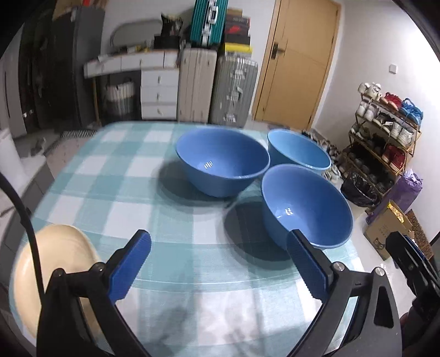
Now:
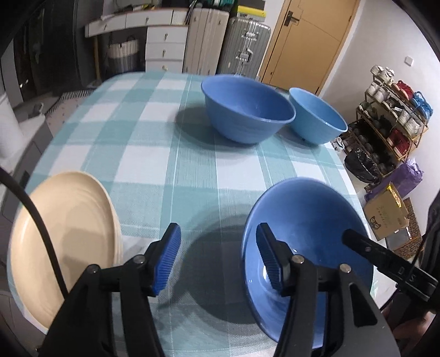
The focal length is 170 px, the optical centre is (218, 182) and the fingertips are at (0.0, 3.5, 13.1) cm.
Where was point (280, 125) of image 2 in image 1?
[252, 179]
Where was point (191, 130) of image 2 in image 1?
[172, 186]
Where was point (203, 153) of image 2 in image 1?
[182, 210]
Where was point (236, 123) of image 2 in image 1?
[209, 181]
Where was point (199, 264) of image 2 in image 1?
[177, 311]
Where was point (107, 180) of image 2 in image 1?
[97, 233]
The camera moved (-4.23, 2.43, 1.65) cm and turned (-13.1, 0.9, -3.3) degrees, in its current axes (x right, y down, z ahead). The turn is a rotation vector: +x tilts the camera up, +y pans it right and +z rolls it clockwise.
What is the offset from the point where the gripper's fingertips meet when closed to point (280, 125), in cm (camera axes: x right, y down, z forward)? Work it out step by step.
Same point in image 1: (252, 179)
Lens distortion: too large to triangulate
Depth by eye ≈ 22.3 cm
Right of the camera ≈ 8.9 cm
Down from the camera ≈ -8.2 cm
From the fingertips = (right, down, depth) − fingertips = (8.9, -8.2, 22.3) − (0.0, 3.5, 13.1) = (8.9, -11.7, 9.2) cm
Between the fingers? no
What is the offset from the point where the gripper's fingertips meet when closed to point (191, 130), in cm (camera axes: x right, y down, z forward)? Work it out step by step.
Same point in image 1: (172, 186)
Lens distortion: small
With the camera's turn undone = (172, 186) rotated by (13.1, -0.9, 3.3) degrees = (169, 144)
Shift in x = 169 − 191 = -22 px
Pixels from centre = 169 − 218 = -49 px
Depth = (focal length × move right − pixels from centre × move ahead) ÷ shift = (170 × (-4.23) − (-49) × 1.65) ÷ (-22) = (-719.1 − (-80.85)) ÷ (-22) = -638.25 ÷ (-22) = 29.0 cm
Right of the camera ≈ -4.8 cm
Down from the camera ≈ -9.2 cm
From the fingertips = (right, down, depth) − fingertips = (-4.8, -9.2, 29.0) − (0.0, 3.5, 13.1) = (-4.8, -12.7, 15.9) cm
Between the fingers? no
